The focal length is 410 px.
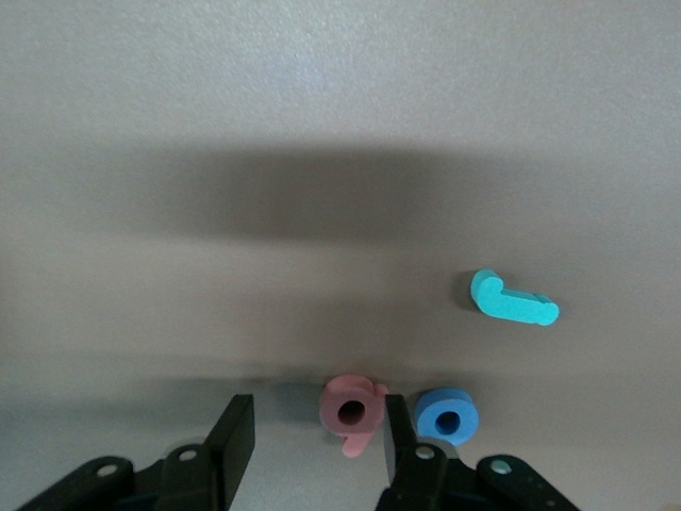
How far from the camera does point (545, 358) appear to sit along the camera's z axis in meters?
0.16

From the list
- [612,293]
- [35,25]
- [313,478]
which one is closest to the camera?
[35,25]

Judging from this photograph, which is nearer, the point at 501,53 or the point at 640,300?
the point at 501,53

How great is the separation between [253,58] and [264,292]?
77mm

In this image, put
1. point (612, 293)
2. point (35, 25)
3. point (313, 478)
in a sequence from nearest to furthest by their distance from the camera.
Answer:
point (35, 25) < point (612, 293) < point (313, 478)

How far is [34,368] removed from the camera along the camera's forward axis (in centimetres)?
15.6

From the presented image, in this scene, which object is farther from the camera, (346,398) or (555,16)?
(346,398)

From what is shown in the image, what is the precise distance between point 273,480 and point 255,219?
116 millimetres

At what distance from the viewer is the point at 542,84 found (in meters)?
0.13

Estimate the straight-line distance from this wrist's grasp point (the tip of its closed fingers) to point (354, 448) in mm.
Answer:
23

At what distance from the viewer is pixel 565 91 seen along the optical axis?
13.1 cm

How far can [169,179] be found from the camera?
5.31 inches

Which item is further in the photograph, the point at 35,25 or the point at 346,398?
the point at 346,398

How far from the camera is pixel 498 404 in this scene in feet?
0.56

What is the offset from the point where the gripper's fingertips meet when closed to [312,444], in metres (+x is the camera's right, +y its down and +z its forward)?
(-0.003, 0.015, 0.009)

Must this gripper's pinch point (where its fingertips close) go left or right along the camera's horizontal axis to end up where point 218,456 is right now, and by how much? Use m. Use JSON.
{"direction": "left", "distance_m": 0.026}

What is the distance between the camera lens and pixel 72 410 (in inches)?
6.40

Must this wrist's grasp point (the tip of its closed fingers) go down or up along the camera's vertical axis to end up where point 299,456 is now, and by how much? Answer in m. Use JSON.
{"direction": "down", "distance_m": 0.021}

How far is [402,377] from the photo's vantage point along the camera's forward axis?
0.16 m

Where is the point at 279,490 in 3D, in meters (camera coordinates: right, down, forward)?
(-0.028, 0.102, 0.181)

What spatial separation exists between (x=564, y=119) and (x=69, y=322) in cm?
18.7

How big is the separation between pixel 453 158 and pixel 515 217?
3.1cm

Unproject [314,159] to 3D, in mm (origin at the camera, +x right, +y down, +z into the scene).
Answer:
(-10, -33, 135)

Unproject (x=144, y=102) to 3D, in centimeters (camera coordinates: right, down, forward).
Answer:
(-6.2, -4.9, 12.7)

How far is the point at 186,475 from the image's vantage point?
105mm

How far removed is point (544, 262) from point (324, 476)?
5.03 inches

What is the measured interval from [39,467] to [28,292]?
81 mm
